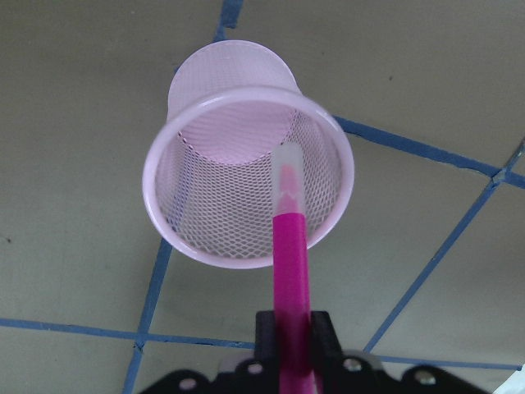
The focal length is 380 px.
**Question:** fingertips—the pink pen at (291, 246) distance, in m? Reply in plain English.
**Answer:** Measured at the fingertips, my distance to the pink pen at (291, 246) is 0.038 metres.

